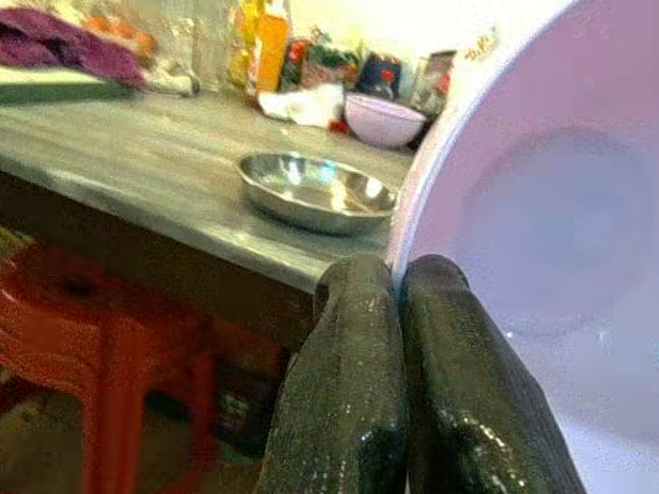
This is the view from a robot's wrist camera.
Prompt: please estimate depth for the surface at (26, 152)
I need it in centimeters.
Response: 43.1 centimeters.

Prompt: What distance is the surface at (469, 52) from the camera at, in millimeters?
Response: 895 millimeters.

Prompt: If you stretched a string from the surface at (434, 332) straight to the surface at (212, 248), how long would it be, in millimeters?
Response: 331 millimeters.

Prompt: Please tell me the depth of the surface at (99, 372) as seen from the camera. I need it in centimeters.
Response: 66.0 centimeters.

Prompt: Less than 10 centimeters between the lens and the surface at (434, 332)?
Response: Yes.

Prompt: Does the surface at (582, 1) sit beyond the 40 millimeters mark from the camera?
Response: Yes.

